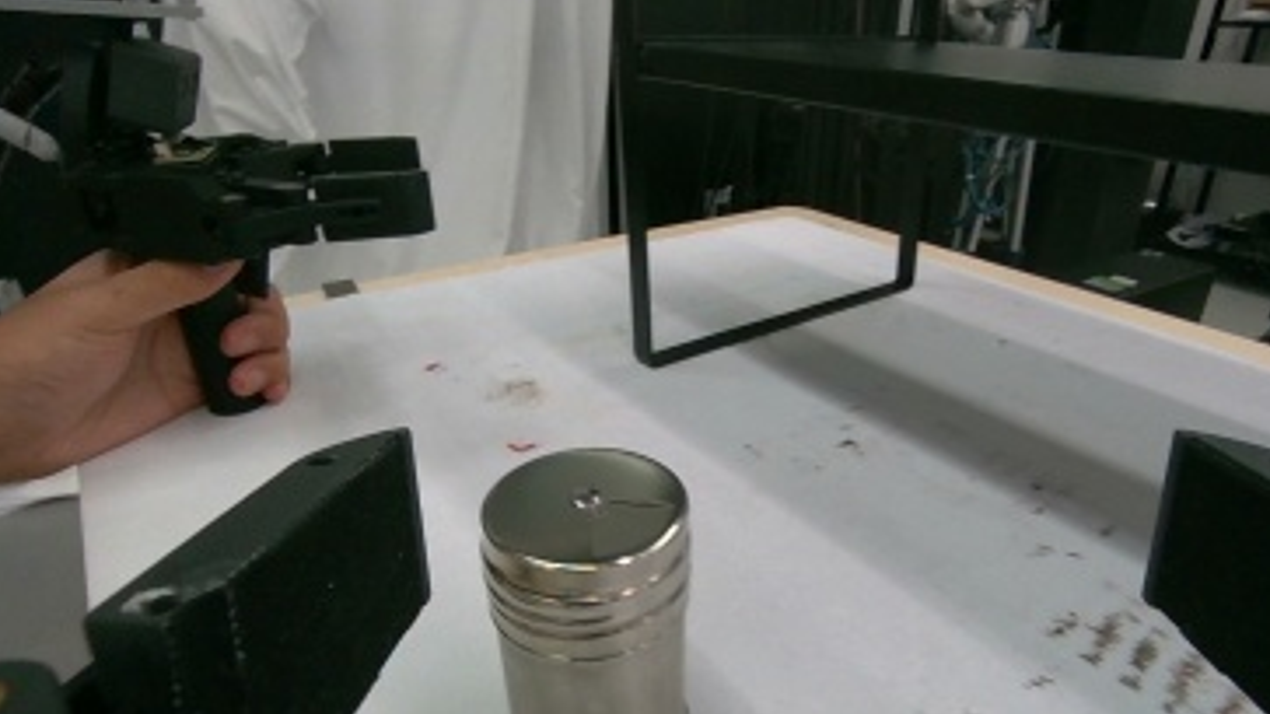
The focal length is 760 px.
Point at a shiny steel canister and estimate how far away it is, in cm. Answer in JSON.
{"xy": [586, 509], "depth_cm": 14.6}
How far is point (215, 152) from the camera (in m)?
0.305
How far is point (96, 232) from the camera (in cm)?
27.8
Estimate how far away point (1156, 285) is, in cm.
154.5
